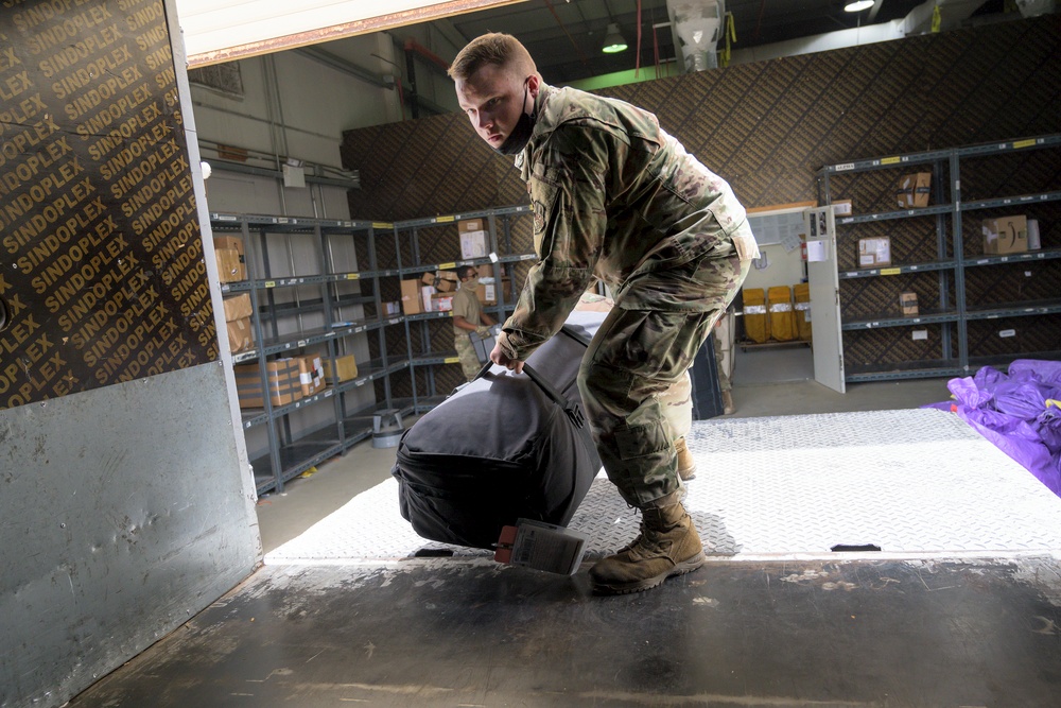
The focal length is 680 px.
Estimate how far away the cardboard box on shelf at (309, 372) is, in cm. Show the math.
Edges: (309, 354), (314, 394)
Real span ≈ 36.7 cm
Span in the image = √((314 - 309)² + (394 - 354)²) = 40 px
Distance from the camera = focal length · real span / span in the image = 680 · 36.7 / 40 = 623.9 cm
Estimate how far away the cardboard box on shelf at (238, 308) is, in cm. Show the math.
Edges: (224, 310), (252, 304)
Real span ≈ 21.3 cm
Span in the image = √((252 - 224)² + (310 - 304)²) = 29 px
Distance from the camera = focal length · real span / span in the image = 680 · 21.3 / 29 = 499.4 cm
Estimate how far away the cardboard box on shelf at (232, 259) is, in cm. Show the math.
Edges: (227, 235), (233, 282)
Real span ≈ 35.5 cm
Span in the image = √((233 - 227)² + (282 - 235)²) = 47 px
Distance from the camera = focal length · real span / span in the image = 680 · 35.5 / 47 = 513.6 cm
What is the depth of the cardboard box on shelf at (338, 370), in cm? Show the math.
Edges: (324, 371), (357, 367)
Real span ≈ 33.4 cm
Span in the image = √((357 - 324)² + (371 - 367)²) = 33 px
Distance from the camera = focal length · real span / span in the image = 680 · 33.4 / 33 = 688.2 cm
